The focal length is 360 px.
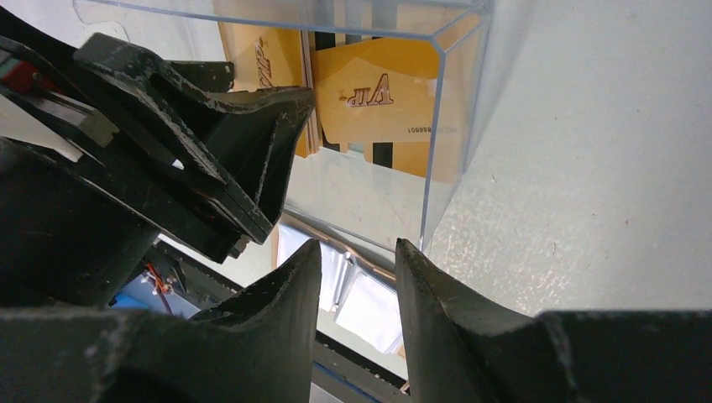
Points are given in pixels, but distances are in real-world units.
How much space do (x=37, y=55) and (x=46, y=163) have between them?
31mm

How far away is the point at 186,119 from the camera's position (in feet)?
0.399

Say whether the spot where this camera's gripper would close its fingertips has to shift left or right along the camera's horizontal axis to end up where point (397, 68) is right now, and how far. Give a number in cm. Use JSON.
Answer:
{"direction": "right", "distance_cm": 1.9}

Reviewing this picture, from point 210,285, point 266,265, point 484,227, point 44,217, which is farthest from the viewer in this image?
point 210,285

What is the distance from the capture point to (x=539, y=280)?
211 mm

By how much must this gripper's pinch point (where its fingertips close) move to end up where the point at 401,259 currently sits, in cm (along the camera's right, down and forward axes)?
(1.5, 0.2, -2.8)

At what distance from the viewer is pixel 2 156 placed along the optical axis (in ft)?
0.351

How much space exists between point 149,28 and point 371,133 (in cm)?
18.8

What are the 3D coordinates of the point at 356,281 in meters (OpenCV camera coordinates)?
(-0.002, 0.063, 0.292)

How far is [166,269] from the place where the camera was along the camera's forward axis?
1.735 ft

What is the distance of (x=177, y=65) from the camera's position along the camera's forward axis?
0.551ft

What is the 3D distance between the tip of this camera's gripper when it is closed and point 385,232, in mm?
107

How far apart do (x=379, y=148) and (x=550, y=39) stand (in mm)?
98

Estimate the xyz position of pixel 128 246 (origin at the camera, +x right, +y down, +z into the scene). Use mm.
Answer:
(-80, 15, 124)

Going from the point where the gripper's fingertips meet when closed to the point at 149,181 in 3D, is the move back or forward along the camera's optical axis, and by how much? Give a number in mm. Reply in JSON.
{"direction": "back", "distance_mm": 36}

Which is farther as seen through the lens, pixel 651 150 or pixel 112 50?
pixel 651 150

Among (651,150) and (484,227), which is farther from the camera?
(484,227)

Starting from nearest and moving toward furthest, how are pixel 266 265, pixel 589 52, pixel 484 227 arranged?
pixel 589 52, pixel 484 227, pixel 266 265

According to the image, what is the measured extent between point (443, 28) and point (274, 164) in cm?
9.9

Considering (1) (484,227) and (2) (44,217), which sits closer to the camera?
(2) (44,217)

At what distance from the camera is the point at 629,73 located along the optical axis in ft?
0.445

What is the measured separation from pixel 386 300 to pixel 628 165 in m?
0.186

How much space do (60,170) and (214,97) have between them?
0.052 m

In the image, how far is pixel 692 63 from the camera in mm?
125

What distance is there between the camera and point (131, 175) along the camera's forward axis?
4.19 inches

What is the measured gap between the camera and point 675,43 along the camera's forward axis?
0.125 meters

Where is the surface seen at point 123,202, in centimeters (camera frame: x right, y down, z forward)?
(-7.1, 0.0, 10.8)
